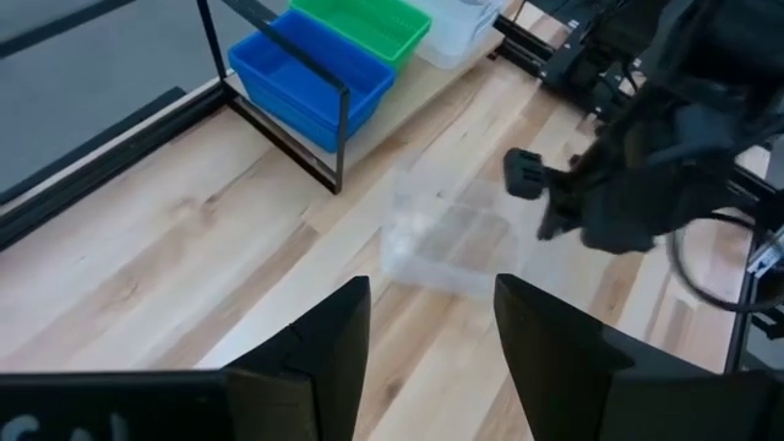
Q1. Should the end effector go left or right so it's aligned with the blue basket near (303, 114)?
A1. Left.

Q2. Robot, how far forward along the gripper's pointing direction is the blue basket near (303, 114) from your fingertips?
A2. Roughly 0.347 meters.

